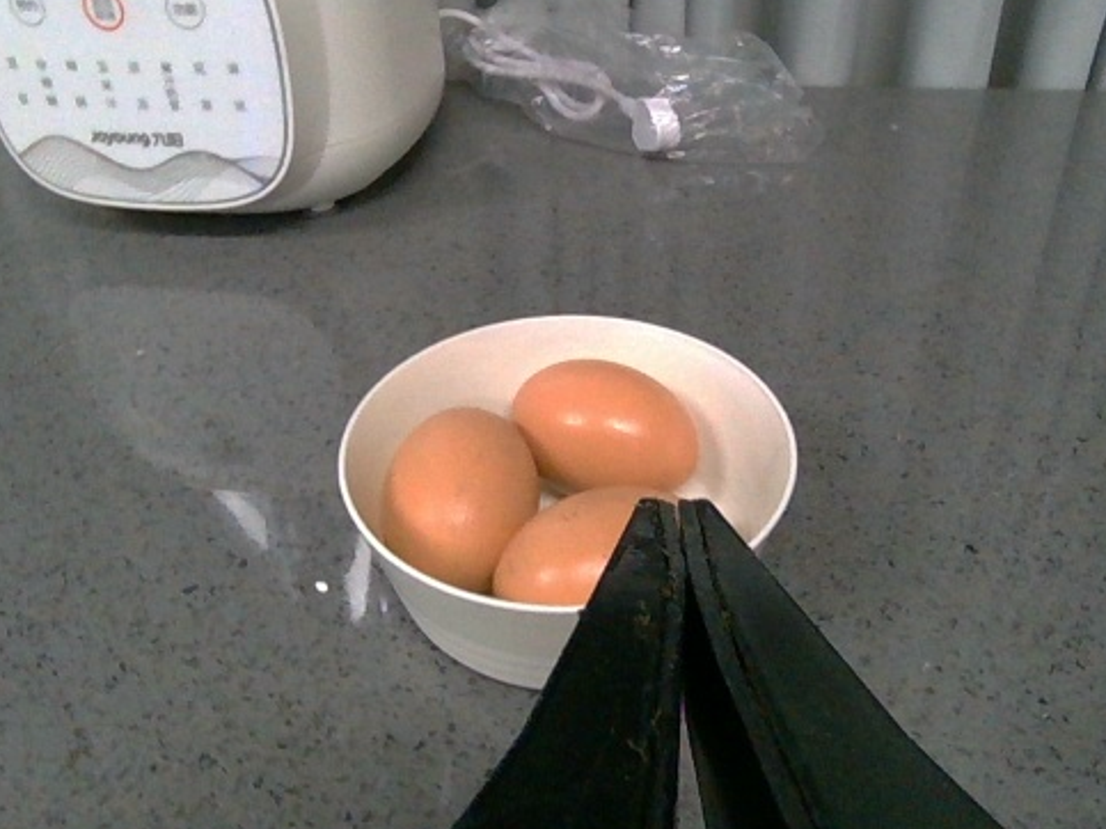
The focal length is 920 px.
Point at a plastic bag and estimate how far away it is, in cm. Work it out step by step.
Pixel: (605, 85)
Endpoints: (612, 147), (638, 33)
Span in pixels = sqrt((638 - 612)**2 + (147 - 33)**2) = 117 px
Physical span ~ 6.9 cm
Depth = focal length * physical span / span in pixels = 920 * 6.9 / 117 = 54.3 cm
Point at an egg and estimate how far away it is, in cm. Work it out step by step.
Pixel: (601, 424)
Endpoints: (518, 424), (694, 424)
Span in pixels = 694 - 518 = 176 px
Physical span ~ 5.1 cm
Depth = focal length * physical span / span in pixels = 920 * 5.1 / 176 = 26.7 cm
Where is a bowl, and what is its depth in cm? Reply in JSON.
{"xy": [477, 367], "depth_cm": 27.8}
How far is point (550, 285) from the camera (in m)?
0.407
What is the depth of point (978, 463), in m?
0.299
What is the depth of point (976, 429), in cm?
31.5
